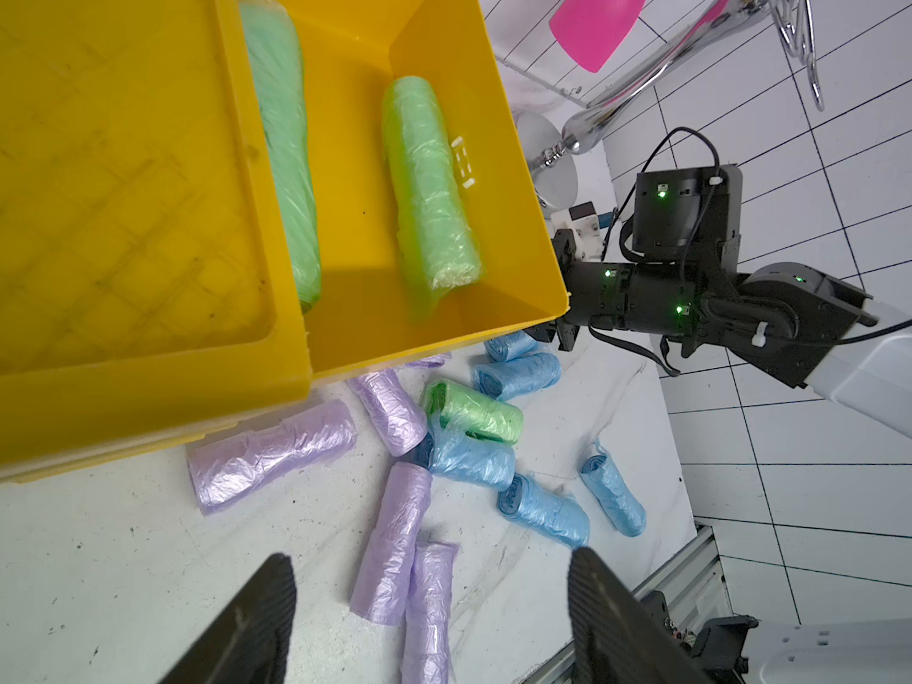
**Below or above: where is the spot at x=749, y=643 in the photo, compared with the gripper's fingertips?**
below

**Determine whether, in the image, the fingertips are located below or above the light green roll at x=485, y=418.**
below

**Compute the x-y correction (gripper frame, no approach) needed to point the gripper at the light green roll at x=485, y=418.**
62 mm to the right, 161 mm down

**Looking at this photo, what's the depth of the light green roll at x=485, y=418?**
roughly 398 mm

